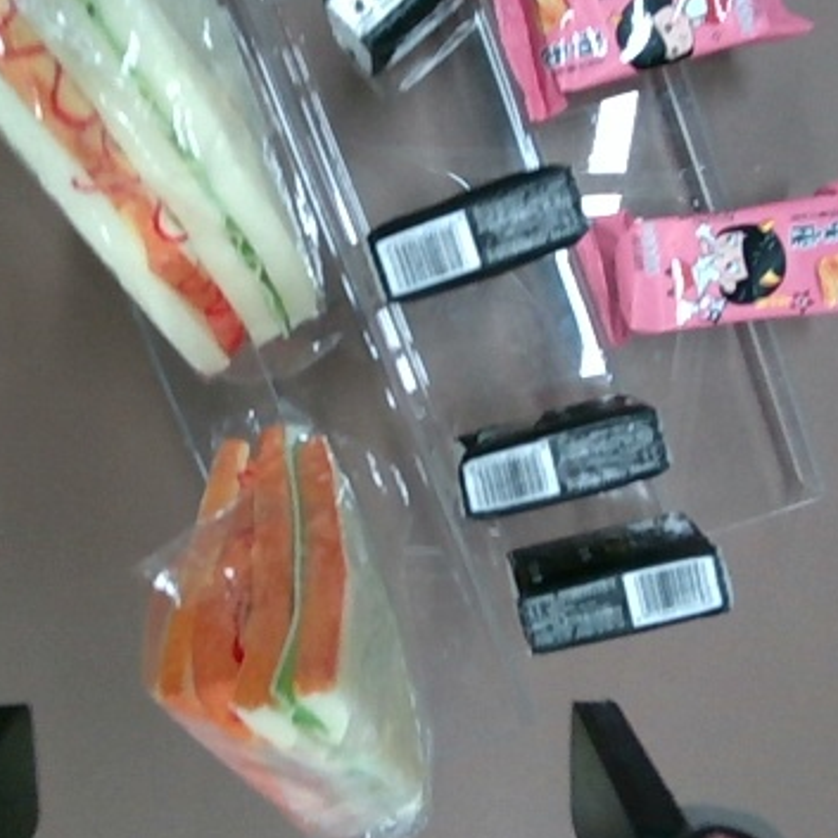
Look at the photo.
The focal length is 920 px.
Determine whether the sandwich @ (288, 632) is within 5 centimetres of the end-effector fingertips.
nope
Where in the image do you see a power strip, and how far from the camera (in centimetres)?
not in the image
